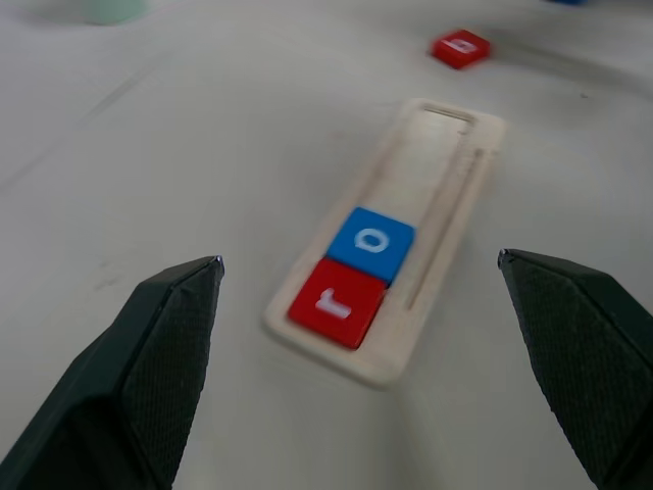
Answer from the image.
Seen from the camera, the tray at pixel column 449, row 174 lies at a depth of 0.22 m.
From the camera, point column 337, row 255 is more distant than point column 353, row 401 by 0.03 m.
In camera coordinates, point column 149, row 282 has a depth of 0.08 m.
Looking through the camera, point column 443, row 88 is about 0.27 m away.
